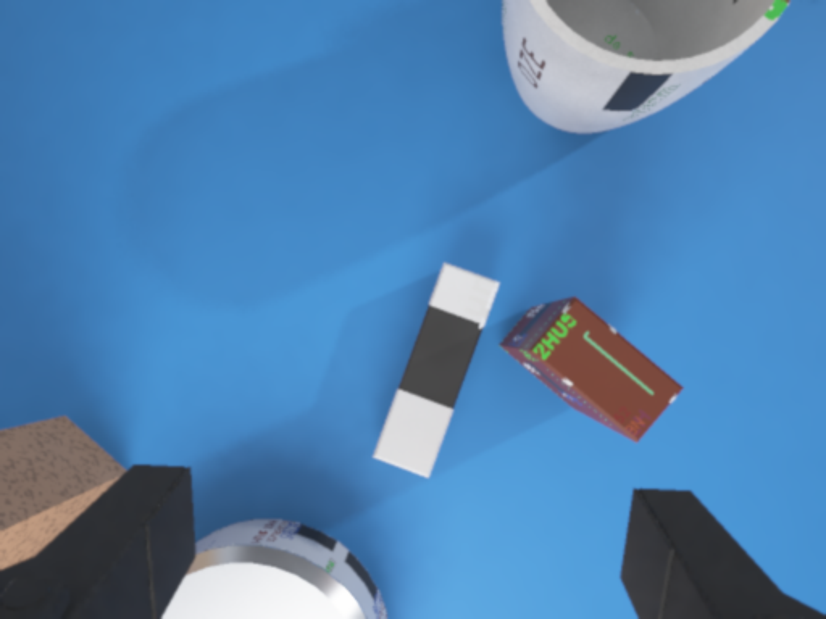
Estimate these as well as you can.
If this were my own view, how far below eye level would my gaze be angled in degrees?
around 87°
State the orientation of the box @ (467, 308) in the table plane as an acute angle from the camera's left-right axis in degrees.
around 70°
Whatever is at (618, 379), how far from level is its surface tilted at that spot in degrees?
around 0°
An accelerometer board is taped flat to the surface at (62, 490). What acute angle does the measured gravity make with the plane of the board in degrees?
around 0°
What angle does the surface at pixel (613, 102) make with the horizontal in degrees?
around 86°
